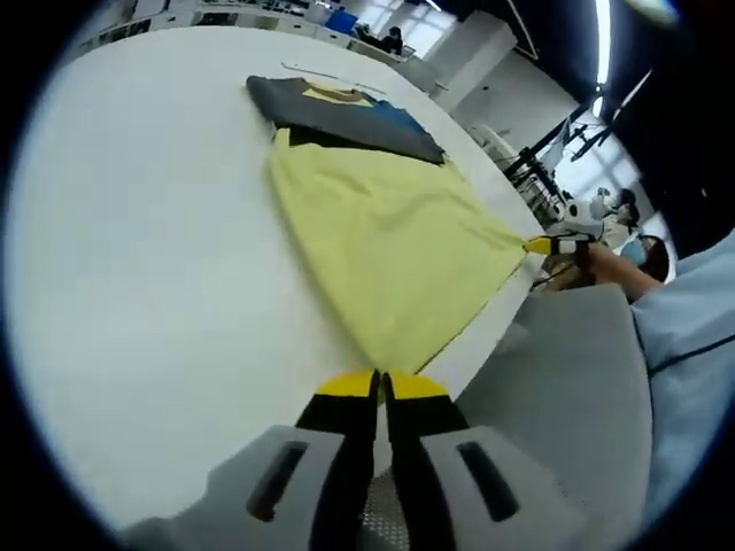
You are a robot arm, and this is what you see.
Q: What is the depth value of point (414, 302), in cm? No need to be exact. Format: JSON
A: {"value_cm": 20}
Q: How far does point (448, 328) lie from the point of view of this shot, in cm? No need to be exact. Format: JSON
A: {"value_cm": 20}
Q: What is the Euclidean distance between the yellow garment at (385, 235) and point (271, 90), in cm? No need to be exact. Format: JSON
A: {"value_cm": 25}
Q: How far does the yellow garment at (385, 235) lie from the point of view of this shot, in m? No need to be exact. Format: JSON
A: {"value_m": 0.22}
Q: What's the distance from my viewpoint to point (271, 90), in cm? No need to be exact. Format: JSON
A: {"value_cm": 23}
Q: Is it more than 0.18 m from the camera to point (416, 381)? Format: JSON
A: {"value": false}
